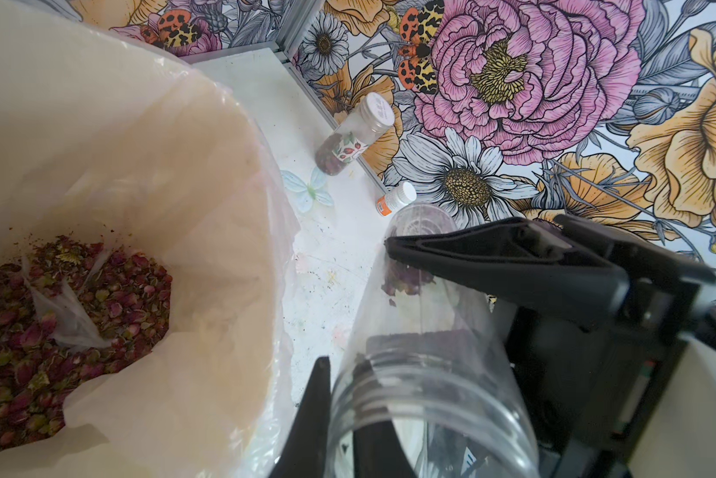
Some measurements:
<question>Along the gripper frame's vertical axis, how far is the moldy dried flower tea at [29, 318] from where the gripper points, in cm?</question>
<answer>In the tool frame, the vertical correction needed to align with the moldy dried flower tea at [29, 318] is 10.4 centimeters down.</answer>
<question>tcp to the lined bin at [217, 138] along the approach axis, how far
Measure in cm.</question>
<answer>The remaining forward travel before the fingers are even with the lined bin at [217, 138] is 13.1 centimeters.</answer>
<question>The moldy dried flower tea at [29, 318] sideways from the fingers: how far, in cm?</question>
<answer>Measured left/right from the fingertips, the moldy dried flower tea at [29, 318] sits 27.3 centimeters to the left.</answer>
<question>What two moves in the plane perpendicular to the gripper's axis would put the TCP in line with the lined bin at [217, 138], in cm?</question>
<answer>To center the lined bin at [217, 138] on the tool axis, the gripper moves 8.5 centimeters to the left and 4.0 centimeters up.</answer>
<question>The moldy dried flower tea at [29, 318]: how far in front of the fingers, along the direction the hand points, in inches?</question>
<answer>Moving straight along its axis, the tool tip reaches the level of the moldy dried flower tea at [29, 318] after 4.8 inches.</answer>
